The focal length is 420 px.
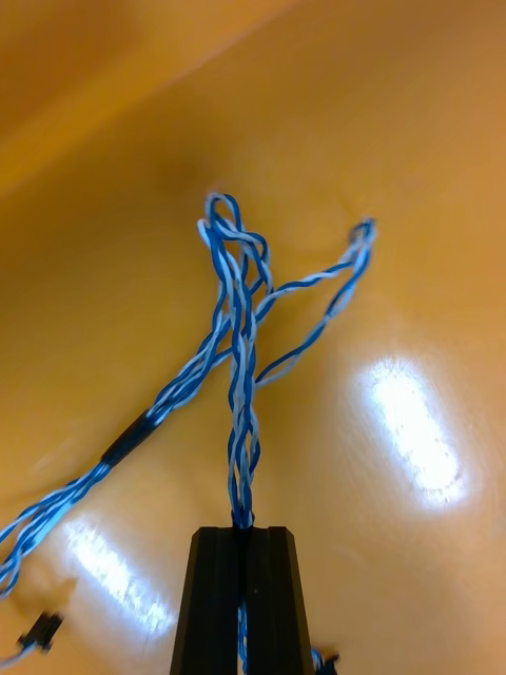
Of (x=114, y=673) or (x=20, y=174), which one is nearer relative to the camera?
(x=20, y=174)

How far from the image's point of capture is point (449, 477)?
12.7 centimetres

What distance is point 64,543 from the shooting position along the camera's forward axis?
0.430 ft

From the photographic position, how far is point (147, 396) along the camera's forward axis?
0.117 meters

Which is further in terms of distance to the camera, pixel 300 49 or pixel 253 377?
pixel 253 377

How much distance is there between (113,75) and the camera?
0.309 ft

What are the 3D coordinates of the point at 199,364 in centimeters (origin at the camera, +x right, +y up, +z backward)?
(-1.2, -0.7, -11.2)

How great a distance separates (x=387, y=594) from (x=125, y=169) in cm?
15.6

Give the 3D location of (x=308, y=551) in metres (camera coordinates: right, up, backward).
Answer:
(0.021, -0.069, -0.134)

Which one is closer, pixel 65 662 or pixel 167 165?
pixel 167 165

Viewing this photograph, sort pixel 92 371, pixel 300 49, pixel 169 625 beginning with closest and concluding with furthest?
pixel 300 49, pixel 92 371, pixel 169 625

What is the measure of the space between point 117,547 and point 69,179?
110mm

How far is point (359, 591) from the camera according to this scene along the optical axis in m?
0.140

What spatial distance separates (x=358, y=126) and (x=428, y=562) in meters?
0.136

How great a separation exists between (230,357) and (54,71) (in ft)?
0.260

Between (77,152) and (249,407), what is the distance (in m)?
0.079

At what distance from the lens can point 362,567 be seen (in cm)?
13.7

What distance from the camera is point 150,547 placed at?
0.132 meters

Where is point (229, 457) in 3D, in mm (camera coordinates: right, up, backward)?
(-4, -36, -123)

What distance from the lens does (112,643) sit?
0.475 ft

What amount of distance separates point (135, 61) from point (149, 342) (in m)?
0.067

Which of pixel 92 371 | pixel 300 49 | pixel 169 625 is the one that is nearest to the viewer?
pixel 300 49

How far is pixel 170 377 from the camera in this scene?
0.116m
